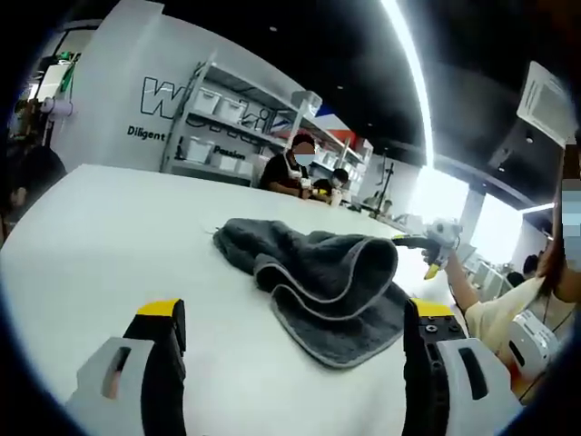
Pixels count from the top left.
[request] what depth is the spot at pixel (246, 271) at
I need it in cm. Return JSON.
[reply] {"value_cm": 28.2}
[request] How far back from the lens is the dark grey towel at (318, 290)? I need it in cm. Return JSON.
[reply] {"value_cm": 24.6}
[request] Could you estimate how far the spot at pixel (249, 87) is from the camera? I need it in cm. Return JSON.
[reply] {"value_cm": 197.0}
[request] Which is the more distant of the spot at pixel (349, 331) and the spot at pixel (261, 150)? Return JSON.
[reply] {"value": "spot at pixel (261, 150)"}
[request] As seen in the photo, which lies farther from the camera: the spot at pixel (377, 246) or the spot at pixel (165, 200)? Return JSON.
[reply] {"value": "spot at pixel (165, 200)"}
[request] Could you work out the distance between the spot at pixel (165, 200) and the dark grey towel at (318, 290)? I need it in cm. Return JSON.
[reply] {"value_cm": 45.6}
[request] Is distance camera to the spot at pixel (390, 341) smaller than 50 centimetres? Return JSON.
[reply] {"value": true}
